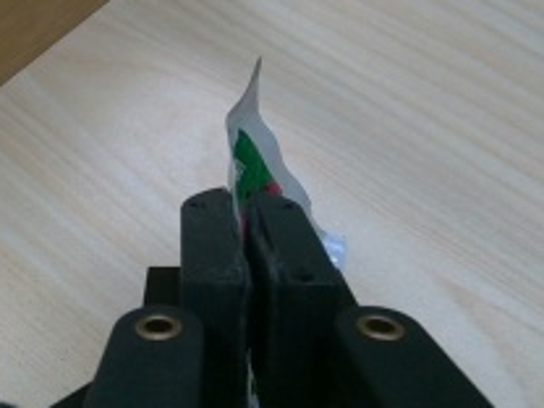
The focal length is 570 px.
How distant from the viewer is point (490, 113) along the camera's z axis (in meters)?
0.204

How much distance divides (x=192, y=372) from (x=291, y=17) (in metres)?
0.172

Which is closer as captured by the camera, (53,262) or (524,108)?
(53,262)

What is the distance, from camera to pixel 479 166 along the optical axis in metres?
0.193

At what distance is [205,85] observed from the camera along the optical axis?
189mm

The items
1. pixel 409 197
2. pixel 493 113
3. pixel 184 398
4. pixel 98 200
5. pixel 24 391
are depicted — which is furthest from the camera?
pixel 493 113

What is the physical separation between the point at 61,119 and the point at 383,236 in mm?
105

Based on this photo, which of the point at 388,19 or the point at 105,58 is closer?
the point at 105,58

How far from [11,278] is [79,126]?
2.07 inches

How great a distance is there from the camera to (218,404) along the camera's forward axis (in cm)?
7.9

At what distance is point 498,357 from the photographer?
0.539 ft

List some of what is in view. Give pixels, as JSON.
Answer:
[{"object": "single tea packet", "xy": [249, 153]}]

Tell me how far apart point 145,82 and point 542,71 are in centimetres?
14.1

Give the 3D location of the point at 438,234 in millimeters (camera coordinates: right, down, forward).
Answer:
(48, 9, 179)

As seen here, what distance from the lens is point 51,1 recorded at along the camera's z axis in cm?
17.1

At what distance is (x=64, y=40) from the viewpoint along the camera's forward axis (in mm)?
187

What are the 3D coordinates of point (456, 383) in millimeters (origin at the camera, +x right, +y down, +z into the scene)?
(19, 19, 64)

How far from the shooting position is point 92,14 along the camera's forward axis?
19.4 centimetres
